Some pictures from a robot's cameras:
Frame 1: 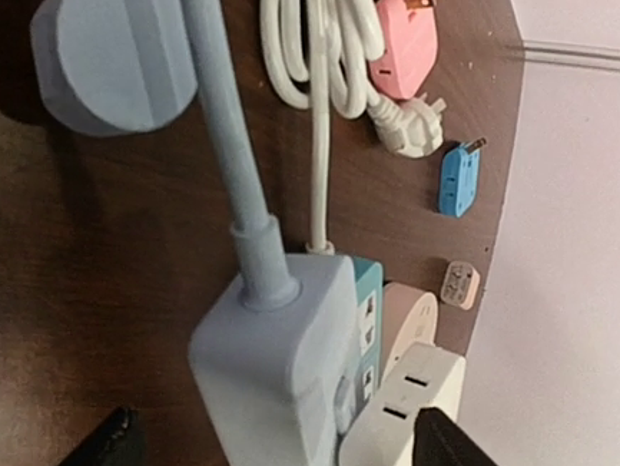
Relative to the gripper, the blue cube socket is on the right.
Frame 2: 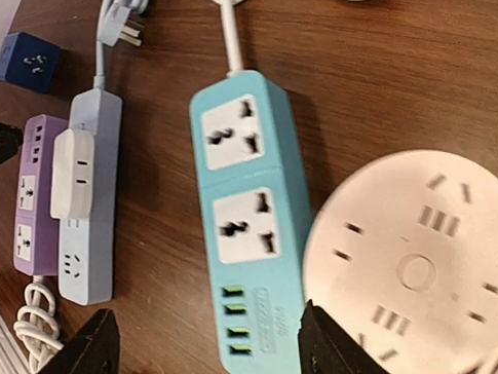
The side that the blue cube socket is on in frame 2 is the left.
